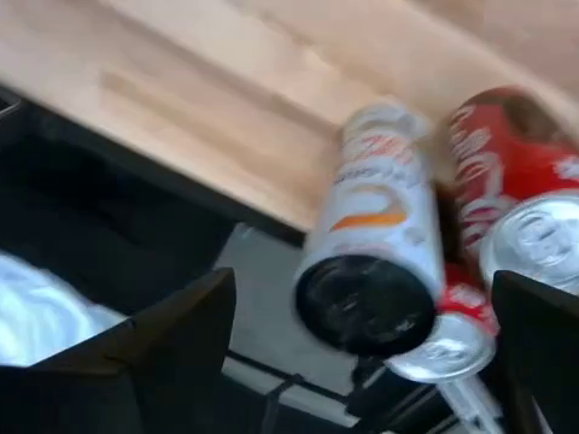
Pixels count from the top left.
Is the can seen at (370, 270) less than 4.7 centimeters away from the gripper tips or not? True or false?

True

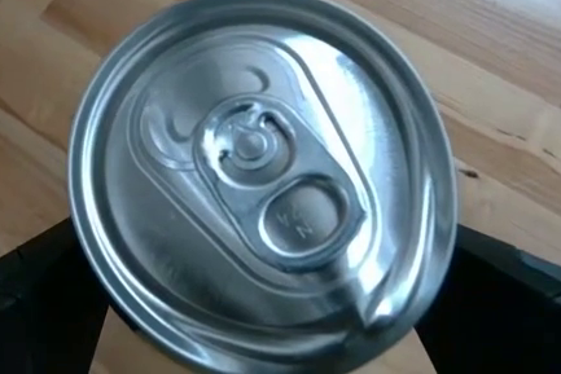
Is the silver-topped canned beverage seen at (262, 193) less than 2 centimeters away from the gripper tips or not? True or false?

False

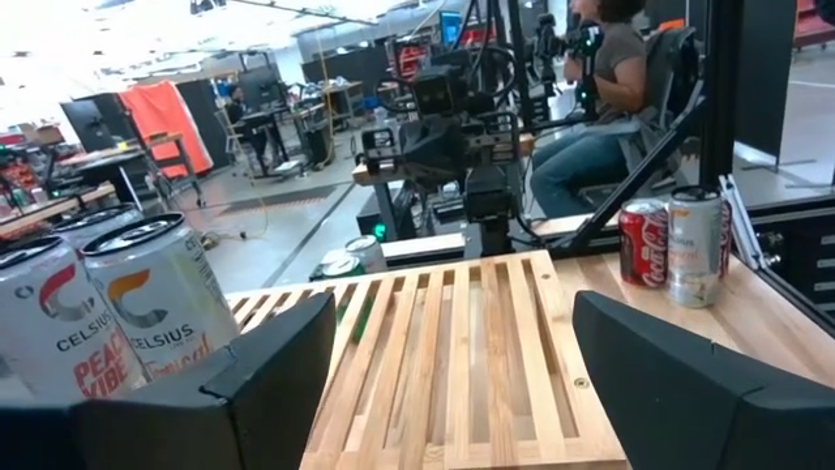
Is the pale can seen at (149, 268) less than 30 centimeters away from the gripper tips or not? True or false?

True

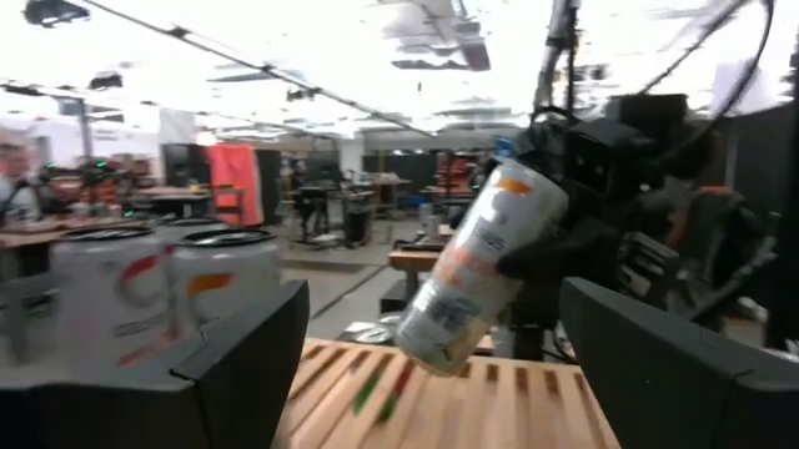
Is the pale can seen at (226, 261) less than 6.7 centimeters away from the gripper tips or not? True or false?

False

